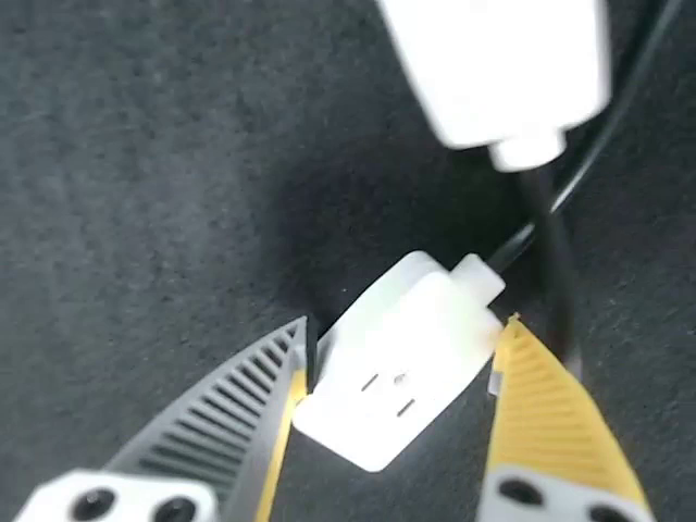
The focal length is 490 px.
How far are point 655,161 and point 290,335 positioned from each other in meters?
0.095

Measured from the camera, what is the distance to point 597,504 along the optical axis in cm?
7.2

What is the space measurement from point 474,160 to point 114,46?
0.270ft

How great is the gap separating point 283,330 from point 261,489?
39mm

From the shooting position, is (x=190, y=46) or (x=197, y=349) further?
(x=197, y=349)

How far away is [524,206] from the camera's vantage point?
0.121 m

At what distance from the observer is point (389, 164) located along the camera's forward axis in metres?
0.114

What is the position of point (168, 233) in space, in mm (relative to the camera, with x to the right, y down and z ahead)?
(-41, -6, 121)

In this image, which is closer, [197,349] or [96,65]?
[96,65]

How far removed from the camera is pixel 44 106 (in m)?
0.109

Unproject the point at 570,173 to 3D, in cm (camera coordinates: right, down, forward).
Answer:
(5.5, -1.9, 11.6)

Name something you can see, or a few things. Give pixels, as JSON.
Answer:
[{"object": "black cord", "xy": [558, 256]}, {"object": "pinched socket", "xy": [398, 374]}]

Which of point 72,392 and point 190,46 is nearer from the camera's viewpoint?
point 190,46

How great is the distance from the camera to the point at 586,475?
7.9 centimetres

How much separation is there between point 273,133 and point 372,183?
2.5cm

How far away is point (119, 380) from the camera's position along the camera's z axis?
0.453 ft

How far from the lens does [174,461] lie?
0.084 meters

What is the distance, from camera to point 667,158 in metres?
0.114
